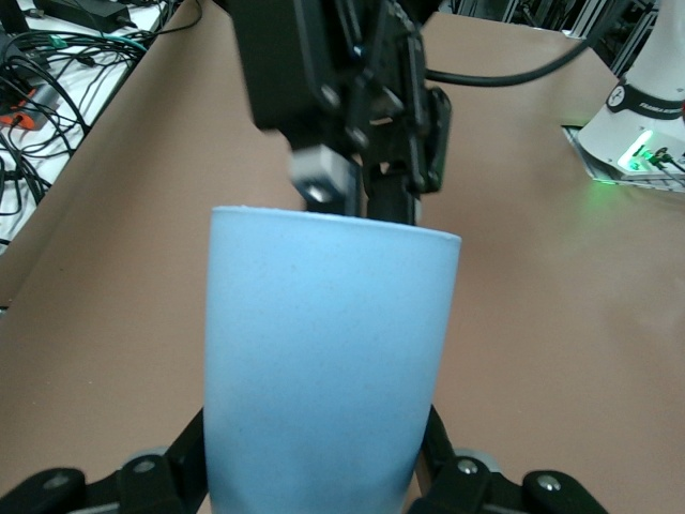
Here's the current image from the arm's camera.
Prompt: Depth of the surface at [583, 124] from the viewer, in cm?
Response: The camera is separated from the surface at [583, 124] by 96.4 cm.

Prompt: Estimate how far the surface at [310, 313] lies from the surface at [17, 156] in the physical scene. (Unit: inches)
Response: Straight-line distance, the surface at [17, 156] to the surface at [310, 313]: 26.5 in.

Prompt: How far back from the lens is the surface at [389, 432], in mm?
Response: The surface at [389, 432] is at a depth of 123 mm.

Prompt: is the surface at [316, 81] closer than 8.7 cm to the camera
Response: no

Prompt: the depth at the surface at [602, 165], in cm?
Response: The range from the camera to the surface at [602, 165] is 85.9 cm.

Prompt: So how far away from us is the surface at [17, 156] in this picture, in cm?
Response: The surface at [17, 156] is at a depth of 58.3 cm.

